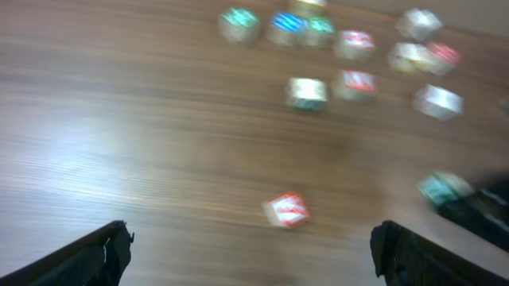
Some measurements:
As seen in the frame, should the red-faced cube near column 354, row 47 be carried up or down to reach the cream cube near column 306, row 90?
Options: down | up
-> down
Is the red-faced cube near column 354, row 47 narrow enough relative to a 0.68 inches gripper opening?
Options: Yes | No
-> No
